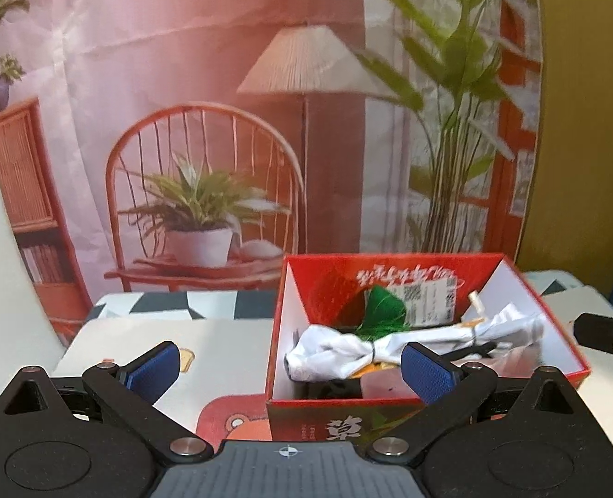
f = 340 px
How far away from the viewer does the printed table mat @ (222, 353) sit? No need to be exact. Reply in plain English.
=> 45 centimeters from the camera.
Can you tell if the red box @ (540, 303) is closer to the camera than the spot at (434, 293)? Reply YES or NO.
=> YES
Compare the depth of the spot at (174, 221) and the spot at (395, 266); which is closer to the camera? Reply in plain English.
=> The closer one is the spot at (395, 266).
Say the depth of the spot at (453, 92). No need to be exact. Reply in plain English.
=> About 55 centimeters.
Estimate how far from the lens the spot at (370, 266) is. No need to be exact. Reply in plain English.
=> It's 43 centimeters away.
